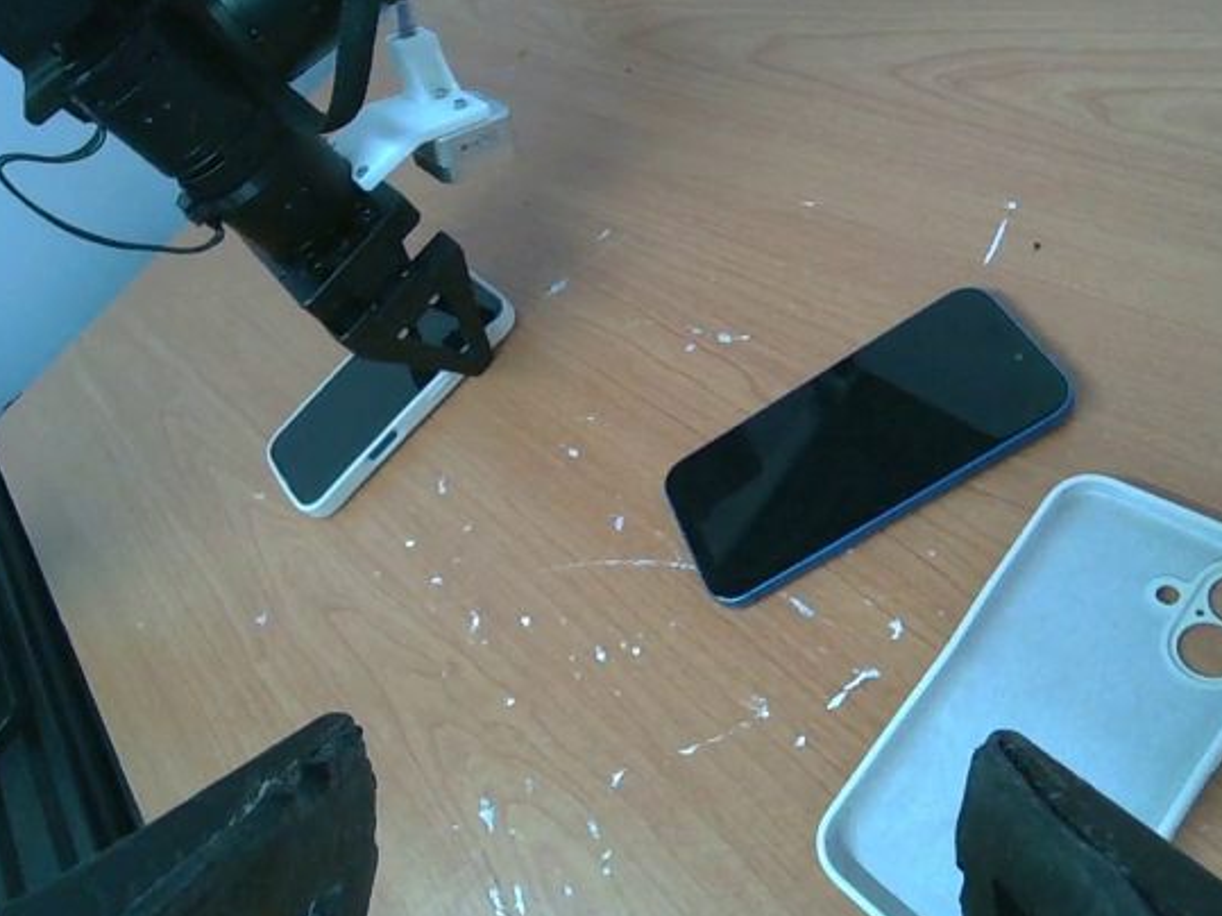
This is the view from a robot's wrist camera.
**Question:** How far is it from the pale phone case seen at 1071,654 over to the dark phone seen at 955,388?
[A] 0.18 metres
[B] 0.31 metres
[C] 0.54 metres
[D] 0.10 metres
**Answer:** [D]

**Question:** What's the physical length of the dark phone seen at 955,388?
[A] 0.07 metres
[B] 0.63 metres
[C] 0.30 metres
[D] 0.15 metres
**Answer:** [D]

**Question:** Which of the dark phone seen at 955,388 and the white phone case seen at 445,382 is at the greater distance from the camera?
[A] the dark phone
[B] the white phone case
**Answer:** [B]

